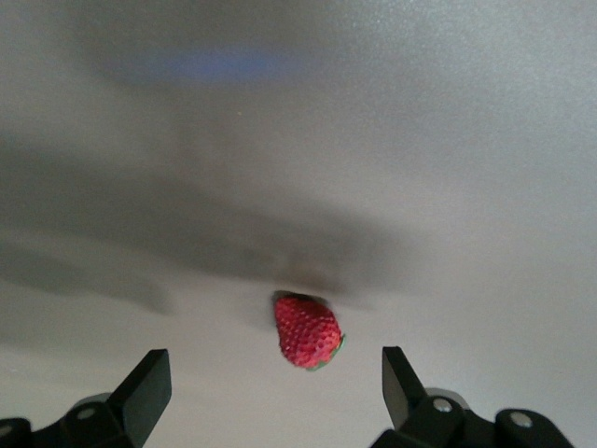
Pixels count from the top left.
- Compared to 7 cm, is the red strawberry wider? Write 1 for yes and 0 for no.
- 0
